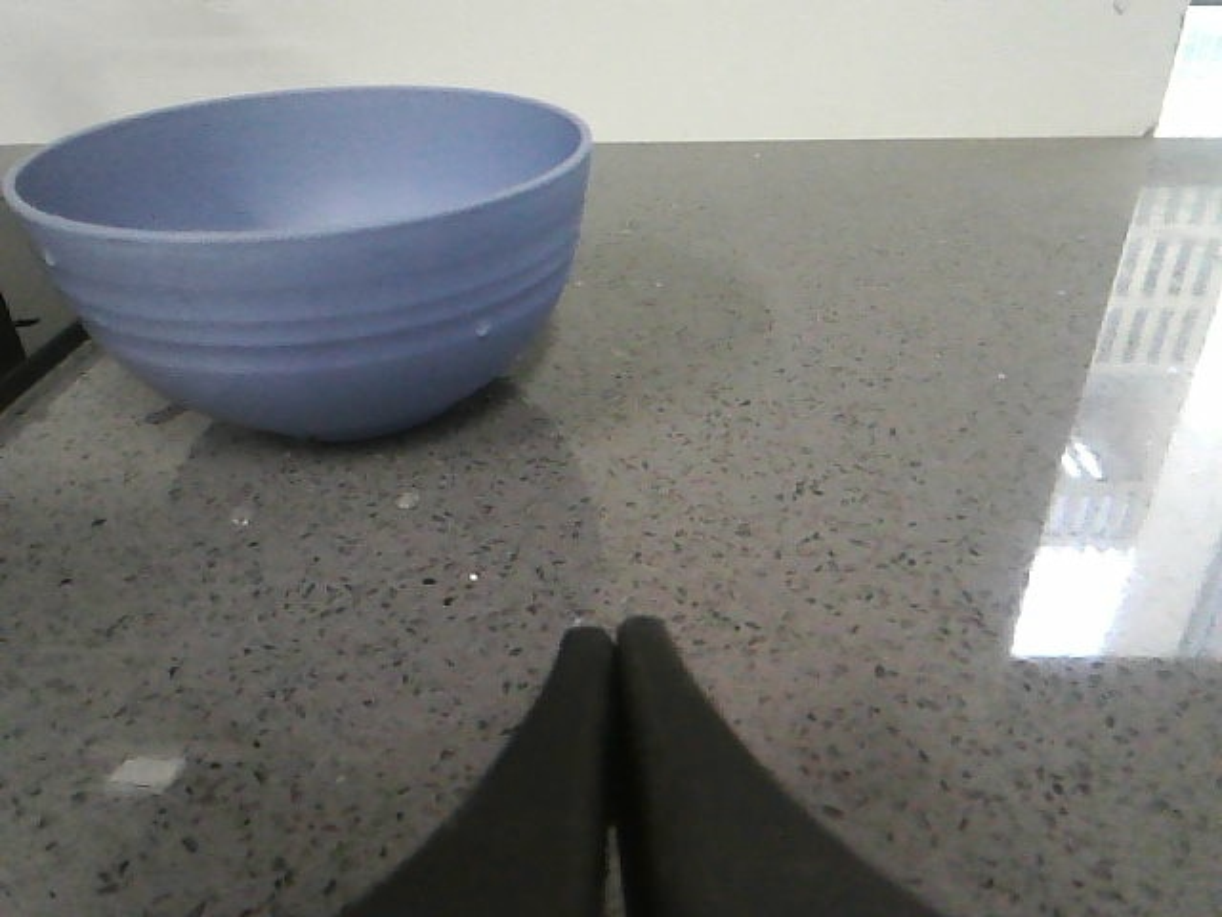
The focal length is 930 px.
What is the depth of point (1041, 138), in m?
0.537
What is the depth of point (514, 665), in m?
0.191
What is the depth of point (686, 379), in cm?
29.5
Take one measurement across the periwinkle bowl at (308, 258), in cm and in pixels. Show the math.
True size ≈ 12.4 cm
Edges: (49, 274), (574, 256)
Size in the image = √((574 - 49)² + (274 - 256)²) = 525 px
